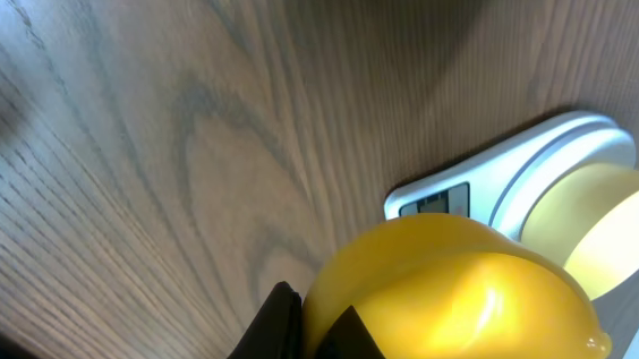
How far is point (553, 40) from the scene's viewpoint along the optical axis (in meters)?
0.25

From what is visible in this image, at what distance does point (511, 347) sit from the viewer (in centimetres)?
10.5

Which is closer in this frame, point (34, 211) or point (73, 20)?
point (73, 20)

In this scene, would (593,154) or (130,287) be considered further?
(593,154)

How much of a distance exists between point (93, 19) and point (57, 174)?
0.08 m

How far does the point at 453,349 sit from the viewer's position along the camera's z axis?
0.349 ft

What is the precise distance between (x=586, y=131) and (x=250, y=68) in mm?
247

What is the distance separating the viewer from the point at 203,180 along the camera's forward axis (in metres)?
0.21

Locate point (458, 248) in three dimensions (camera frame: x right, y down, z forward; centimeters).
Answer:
(3.2, 1.6, 8.5)

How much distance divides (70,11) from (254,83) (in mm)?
82

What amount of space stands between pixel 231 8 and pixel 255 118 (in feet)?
0.18

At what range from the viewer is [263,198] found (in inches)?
9.02

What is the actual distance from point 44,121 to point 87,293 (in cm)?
11.1

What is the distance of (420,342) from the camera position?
0.347 feet

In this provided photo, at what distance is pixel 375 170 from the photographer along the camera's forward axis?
25.2 centimetres

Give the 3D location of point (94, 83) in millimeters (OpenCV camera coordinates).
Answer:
(-101, -43, 160)

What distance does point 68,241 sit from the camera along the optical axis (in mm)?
194

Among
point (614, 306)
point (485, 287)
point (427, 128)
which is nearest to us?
point (485, 287)

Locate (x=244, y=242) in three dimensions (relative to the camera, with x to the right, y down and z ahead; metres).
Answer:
(-0.050, 0.042, 0.242)

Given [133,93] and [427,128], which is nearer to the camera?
[133,93]

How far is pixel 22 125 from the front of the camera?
15.8 centimetres

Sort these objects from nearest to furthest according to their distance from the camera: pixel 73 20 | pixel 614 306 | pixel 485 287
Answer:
1. pixel 485 287
2. pixel 73 20
3. pixel 614 306

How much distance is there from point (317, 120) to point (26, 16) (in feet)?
0.46
